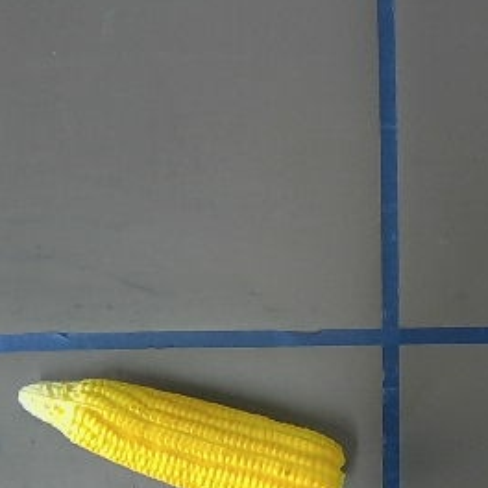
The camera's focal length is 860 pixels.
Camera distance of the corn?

About 17.8 inches

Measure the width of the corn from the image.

About 1.9 inches

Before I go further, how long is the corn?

About 7.2 inches

